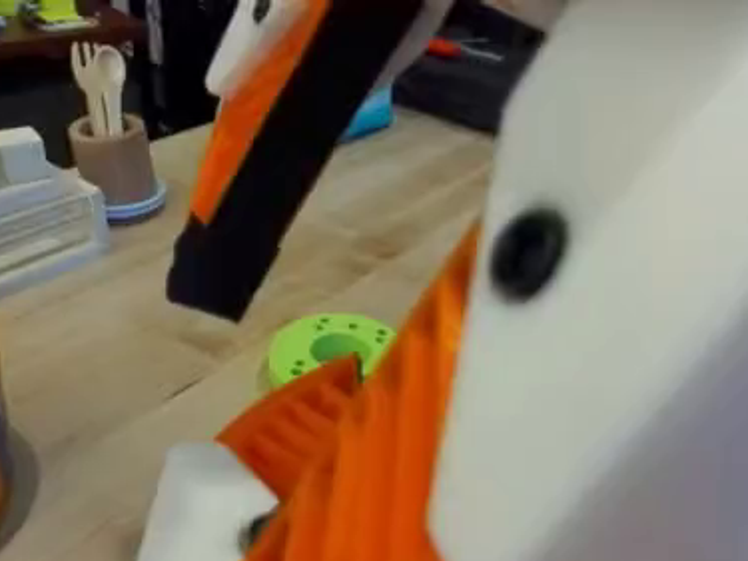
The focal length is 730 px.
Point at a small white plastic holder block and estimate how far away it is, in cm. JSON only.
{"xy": [16, 140], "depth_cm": 51.1}
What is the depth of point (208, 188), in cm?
19.2
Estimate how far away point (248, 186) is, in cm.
18.9
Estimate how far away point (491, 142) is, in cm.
80.1
